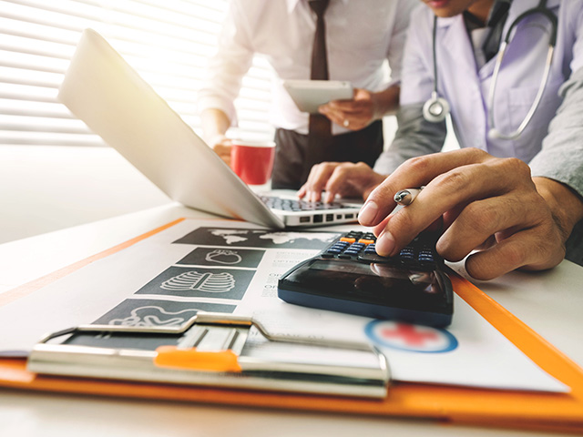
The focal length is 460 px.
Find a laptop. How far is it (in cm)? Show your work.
Location: (173, 144)
Endpoints: (66, 73), (353, 220)
Apparent size = √((353 - 66)² + (220 - 73)²) = 322 px
Actual size ≈ 36.9 cm
Distance from the camera = focal length · actual size / apparent size = 460 · 36.9 / 322 = 52.7 cm
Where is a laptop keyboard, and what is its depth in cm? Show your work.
Location: (299, 204)
Endpoints: (261, 200), (353, 207)
Apparent size = √((353 - 261)² + (207 - 200)²) = 92 px
Actual size ≈ 13.6 cm
Distance from the camera = focal length · actual size / apparent size = 460 · 13.6 / 92 = 68.0 cm
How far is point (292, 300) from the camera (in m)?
0.350
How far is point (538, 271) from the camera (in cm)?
45.0
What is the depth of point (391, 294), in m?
0.328
